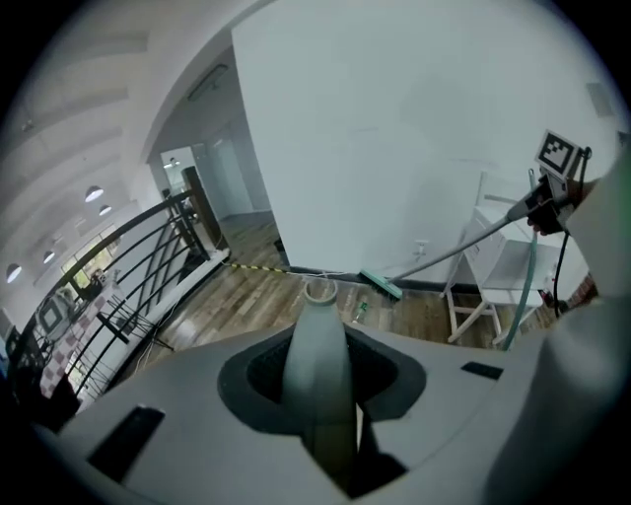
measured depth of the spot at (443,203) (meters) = 0.621
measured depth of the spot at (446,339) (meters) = 0.633
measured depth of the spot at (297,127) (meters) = 0.683
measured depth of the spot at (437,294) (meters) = 0.898
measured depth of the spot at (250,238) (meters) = 2.339
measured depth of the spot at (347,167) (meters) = 0.722
